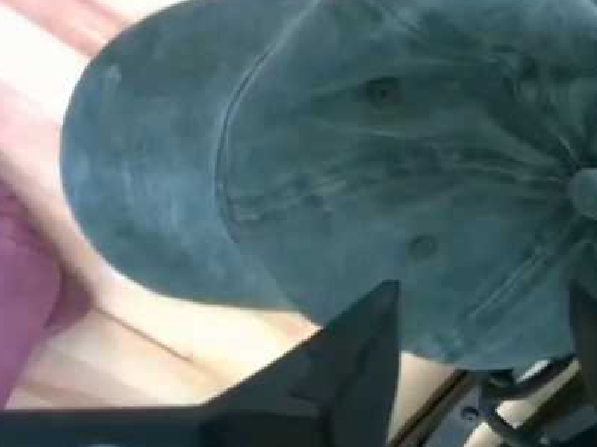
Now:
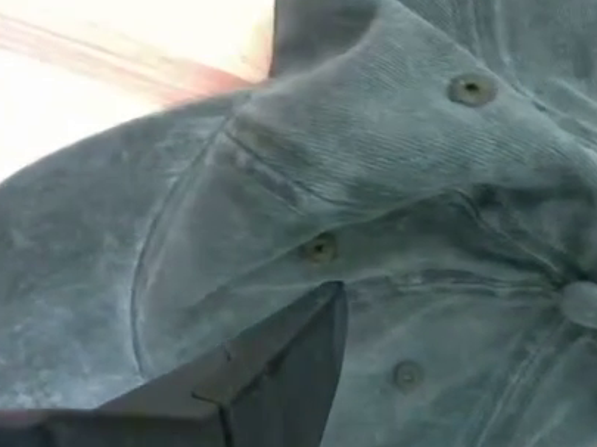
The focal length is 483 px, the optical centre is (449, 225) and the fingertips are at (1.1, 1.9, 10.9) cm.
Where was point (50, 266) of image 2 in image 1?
[174, 75]
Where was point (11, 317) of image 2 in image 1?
[135, 109]
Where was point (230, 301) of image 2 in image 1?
[300, 125]
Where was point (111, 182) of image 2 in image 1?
[237, 24]
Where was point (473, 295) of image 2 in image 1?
[497, 181]
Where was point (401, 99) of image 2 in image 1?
out of view
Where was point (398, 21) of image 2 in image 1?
out of view
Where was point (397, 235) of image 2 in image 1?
[448, 94]
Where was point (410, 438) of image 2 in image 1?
[410, 300]
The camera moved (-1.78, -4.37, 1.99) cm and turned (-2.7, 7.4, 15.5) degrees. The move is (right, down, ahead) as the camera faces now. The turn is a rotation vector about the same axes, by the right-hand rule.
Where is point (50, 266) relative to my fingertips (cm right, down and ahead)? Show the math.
Same point in image 1: (174, 75)
Lens distortion: small
Without the rotation = (174, 75) rotated by (2.7, -7.4, -15.5) degrees = (42, 131)
Disparity in y = 131 - 266 = -135 px
Pixels from centre = 131 - 225 = -94 px
Depth = (focal length * move down - pixels from centre * move ahead) / disparity = (483 * (-4.37) - (-94) * 1.99) / (-135) = (-2110.71 - (-187.06)) / (-135) = -1923.65 / (-135) = 14.2 cm
Right of the camera: about -11.9 cm
Down from the camera: about 1.2 cm
From the fingertips = (right, down, depth) - fingertips = (-11.9, 1.2, 14.2) - (1.1, 1.9, 10.9) = (-13.0, -0.7, 3.3) cm
If I closed now, would that point be between the fingertips? no
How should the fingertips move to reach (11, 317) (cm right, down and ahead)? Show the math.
Same point in image 1: (135, 109)
Lens distortion: small
Without the rotation = (135, 109) rotated by (2.7, -7.4, -15.5) degrees = (8, 179)
Disparity in y = 179 - 317 = -138 px
Pixels from centre = 179 - 225 = -46 px
Depth = (focal length * move down - pixels from centre * move ahead) / disparity = (483 * (-4.37) - (-46) * 1.99) / (-138) = (-2110.71 - (-91.54)) / (-138) = -2019.17 / (-138) = 14.6 cm
Right of the camera: about -13.5 cm
Down from the camera: about 2.8 cm
From the fingertips = (right, down, depth) - fingertips = (-13.5, 2.8, 14.6) - (1.1, 1.9, 10.9) = (-14.6, 0.9, 3.7) cm
If I closed now, would that point be between the fingertips? no
